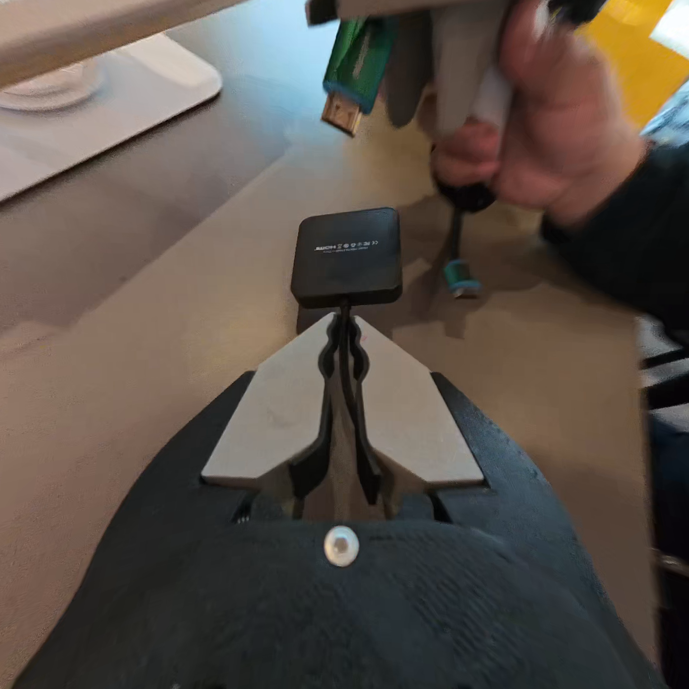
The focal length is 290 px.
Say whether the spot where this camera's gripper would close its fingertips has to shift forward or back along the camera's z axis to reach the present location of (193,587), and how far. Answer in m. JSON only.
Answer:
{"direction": "back", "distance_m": 0.108}

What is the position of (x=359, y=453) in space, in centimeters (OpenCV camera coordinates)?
(0.8, 5.9, 15.6)

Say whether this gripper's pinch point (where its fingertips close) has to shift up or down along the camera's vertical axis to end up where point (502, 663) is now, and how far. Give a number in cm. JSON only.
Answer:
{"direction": "down", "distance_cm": 5.7}

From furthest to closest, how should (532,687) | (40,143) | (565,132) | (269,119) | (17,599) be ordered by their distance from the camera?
(269,119)
(40,143)
(565,132)
(17,599)
(532,687)

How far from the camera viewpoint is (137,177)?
20.1 cm

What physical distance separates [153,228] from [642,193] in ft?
1.094

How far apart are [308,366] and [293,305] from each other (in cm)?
9.8

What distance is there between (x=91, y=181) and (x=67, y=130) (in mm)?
45

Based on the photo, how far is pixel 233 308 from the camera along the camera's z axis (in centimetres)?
17.9

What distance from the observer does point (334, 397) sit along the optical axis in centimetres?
17.1

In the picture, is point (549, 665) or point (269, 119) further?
point (269, 119)

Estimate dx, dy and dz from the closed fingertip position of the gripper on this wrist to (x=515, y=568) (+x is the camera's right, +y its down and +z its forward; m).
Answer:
(0.028, 0.051, -0.105)

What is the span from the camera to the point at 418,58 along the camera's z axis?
0.140 m

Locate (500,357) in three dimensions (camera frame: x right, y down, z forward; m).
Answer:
(0.112, 0.009, 0.206)

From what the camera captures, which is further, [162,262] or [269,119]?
[269,119]

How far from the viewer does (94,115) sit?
0.686 ft

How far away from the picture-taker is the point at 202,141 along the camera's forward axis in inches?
8.88

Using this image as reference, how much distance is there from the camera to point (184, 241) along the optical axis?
189mm

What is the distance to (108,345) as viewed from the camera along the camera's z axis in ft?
0.511

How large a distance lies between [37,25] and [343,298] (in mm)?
154

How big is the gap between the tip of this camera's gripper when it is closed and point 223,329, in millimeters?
75

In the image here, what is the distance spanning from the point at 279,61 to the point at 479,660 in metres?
0.416

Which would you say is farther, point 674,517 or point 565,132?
point 674,517

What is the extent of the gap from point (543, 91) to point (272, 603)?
0.717 ft

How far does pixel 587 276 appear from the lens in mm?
250

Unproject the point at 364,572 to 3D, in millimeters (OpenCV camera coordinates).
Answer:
(3, 37, 47)

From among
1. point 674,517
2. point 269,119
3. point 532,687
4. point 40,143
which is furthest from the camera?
point 674,517
